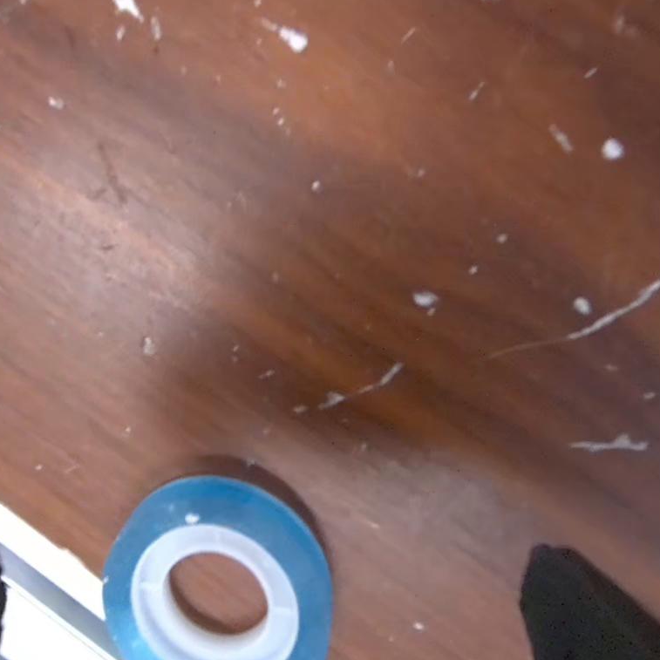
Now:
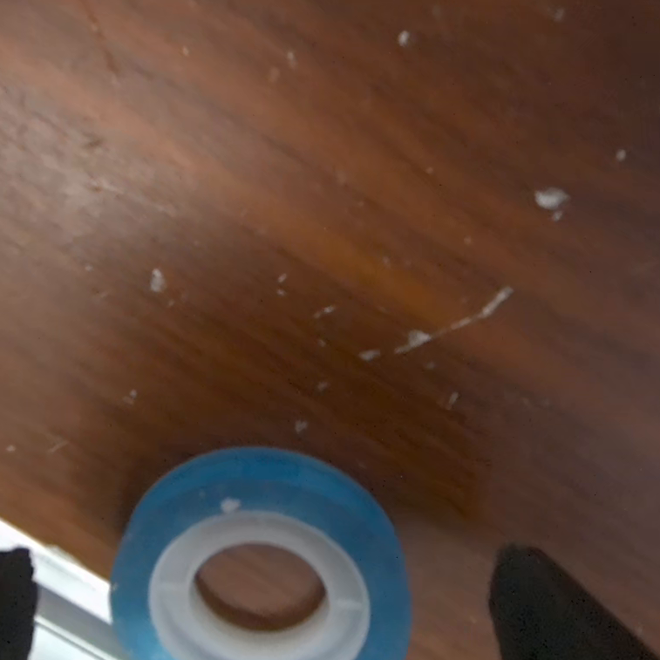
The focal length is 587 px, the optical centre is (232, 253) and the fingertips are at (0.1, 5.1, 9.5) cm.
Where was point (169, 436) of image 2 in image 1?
[153, 464]
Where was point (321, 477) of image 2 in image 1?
[264, 504]
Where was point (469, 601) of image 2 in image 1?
[386, 618]
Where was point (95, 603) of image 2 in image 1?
[94, 599]
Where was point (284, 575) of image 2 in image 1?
[235, 582]
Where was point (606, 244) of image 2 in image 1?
[469, 334]
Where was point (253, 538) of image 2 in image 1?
[211, 549]
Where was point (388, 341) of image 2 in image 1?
[313, 399]
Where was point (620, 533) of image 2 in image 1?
[500, 567]
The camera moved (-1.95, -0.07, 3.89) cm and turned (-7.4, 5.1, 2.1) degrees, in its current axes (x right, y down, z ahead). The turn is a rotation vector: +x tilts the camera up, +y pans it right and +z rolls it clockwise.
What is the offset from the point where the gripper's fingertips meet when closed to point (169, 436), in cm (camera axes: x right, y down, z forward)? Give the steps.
Match in image 1: (153, 464)
Lens distortion: small
Corrected for the turn = (153, 464) rotated by (7.4, -5.1, -2.1) degrees = (109, 388)
Shift in x = 109 - 169 = -60 px
Pixels from centre = 109 - 232 = -123 px
Depth = (focal length · move right - pixels from centre · move ahead) / shift = (587 · (-1.95) - (-123) · 3.89) / (-60) = (-1144.65 - (-478.47)) / (-60) = -666.18 / (-60) = 11.1 cm
Right of the camera ≈ -1.2 cm
Down from the camera ≈ 3.2 cm
Offset = (right, down, depth) - fingertips = (-1.2, 3.2, 11.1) - (0.1, 5.1, 9.5) = (-1.3, -1.9, 1.6) cm
Between the fingers? no
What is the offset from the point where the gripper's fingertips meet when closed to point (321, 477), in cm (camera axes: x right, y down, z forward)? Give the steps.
Match in image 1: (264, 504)
Lens distortion: small
Corrected for the turn = (264, 504) rotated by (7.4, -5.1, -2.1) degrees = (219, 418)
Shift in x = 219 - 321 = -102 px
Pixels from centre = 219 - 232 = -13 px
Depth = (focal length · move right - pixels from centre · move ahead) / shift = (587 · (-1.95) - (-13) · 3.89) / (-102) = (-1144.65 - (-50.57)) / (-102) = -1094.08 / (-102) = 10.7 cm
Right of the camera ≈ 1.6 cm
Down from the camera ≈ 3.8 cm
Offset = (right, down, depth) - fingertips = (1.6, 3.8, 10.7) - (0.1, 5.1, 9.5) = (1.5, -1.3, 1.2) cm
Between the fingers? no
